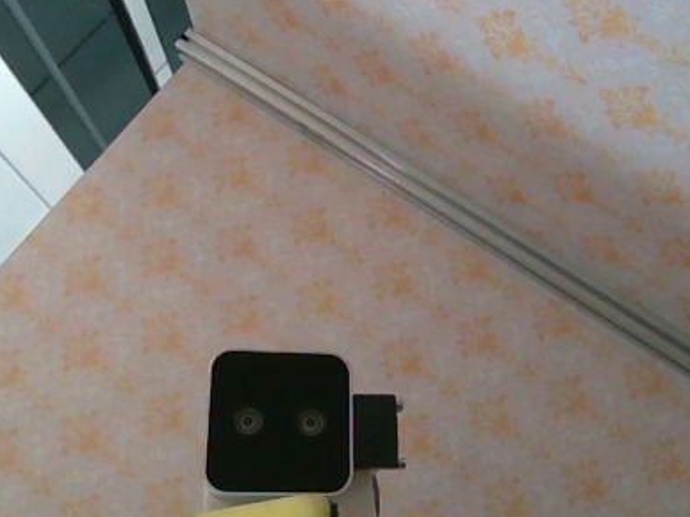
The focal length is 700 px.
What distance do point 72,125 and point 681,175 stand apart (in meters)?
2.708

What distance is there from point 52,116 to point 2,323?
7.129 feet

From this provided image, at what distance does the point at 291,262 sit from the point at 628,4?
47.6cm

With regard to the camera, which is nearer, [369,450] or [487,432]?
[369,450]

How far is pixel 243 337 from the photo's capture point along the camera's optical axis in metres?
0.815

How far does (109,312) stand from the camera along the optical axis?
0.826 m

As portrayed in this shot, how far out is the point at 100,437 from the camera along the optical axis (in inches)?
30.41

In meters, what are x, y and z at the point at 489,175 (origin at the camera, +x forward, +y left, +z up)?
(0.786, -0.162, 0.092)

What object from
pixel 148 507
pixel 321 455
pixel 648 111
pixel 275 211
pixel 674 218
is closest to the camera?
pixel 321 455

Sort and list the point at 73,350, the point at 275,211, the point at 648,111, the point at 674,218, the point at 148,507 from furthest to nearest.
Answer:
the point at 275,211, the point at 73,350, the point at 148,507, the point at 674,218, the point at 648,111

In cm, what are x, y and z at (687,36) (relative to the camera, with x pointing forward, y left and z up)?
(49.0, -23.8, 15.4)

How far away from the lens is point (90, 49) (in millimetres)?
3219

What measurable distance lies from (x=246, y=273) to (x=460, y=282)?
0.258m

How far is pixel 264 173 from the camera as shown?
0.892m

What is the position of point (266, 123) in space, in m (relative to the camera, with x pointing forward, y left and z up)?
(0.917, 0.102, 0.174)

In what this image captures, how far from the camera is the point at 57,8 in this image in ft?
9.687

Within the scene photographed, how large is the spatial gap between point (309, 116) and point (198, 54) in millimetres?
174

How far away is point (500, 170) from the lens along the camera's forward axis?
0.767m

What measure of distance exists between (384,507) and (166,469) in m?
0.244

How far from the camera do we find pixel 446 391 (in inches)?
31.22

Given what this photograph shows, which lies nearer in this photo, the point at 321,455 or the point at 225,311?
the point at 321,455

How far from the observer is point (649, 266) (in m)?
0.734
